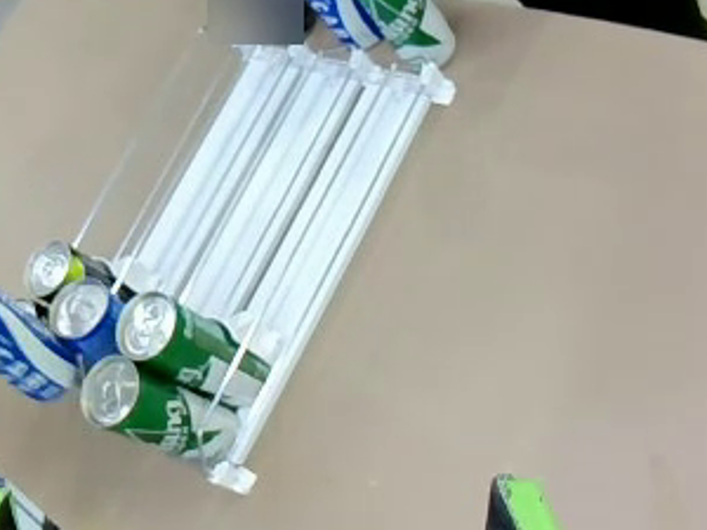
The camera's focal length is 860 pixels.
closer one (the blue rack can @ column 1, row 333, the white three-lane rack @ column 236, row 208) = blue rack can
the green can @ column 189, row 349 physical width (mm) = 52
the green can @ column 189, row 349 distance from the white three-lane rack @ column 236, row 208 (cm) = 21
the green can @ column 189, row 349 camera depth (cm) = 59
